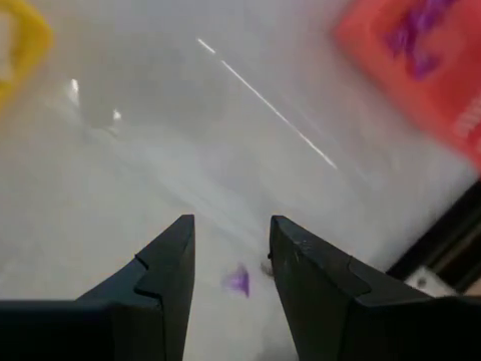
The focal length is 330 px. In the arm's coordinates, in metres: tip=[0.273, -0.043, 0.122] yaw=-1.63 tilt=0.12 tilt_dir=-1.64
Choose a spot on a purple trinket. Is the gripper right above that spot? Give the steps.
Purple trinket: at (237, 281)
Where the gripper would land: (204, 141)
Error right in the image ≈ 0.027 m
Error up in the image ≈ -0.122 m
Image right, in the arm's axes = (cos(yaw), sin(yaw)) = (cos(-1.63), sin(-1.63)) = (-0.059, -0.998)
Image up, in the arm's axes = (-sin(yaw), cos(yaw)) = (0.998, -0.059)
Move = error right × image right + error up × image up = 0.027 × (-0.059, -0.998) + (-0.122) × (0.998, -0.059) = (-0.123, -0.020) m
Target = tip + move = (0.273, -0.043) + (-0.123, -0.020) = (0.150, -0.063) m
Length of the move = √((-0.123)² + (-0.020)²) = 0.125 m
Lined up (within 0.02 m)? 0.125 ≥ 0.02, so no
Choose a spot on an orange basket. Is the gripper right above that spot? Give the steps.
Orange basket: at (442, 69)
Where the gripper would land: (204, 141)
Error right in the image ≈ 0.177 m
Error up in the image ≈ 0.048 m
Image right, in the arm's axes = (cos(yaw), sin(yaw)) = (cos(-1.63), sin(-1.63)) = (-0.059, -0.998)
Image up, in the arm's axes = (-sin(yaw), cos(yaw)) = (0.998, -0.059)
Move = error right × image right + error up × image up = 0.177 × (-0.059, -0.998) + 0.048 × (0.998, -0.059) = (0.037, -0.179) m
Target = tip + move = (0.273, -0.043) + (0.037, -0.179) = (0.310, -0.222) m
Length of the move = √(0.037² + (-0.179)²) = 0.183 m
Lined up (within 0.02 m)? 0.183 ≥ 0.02, so no
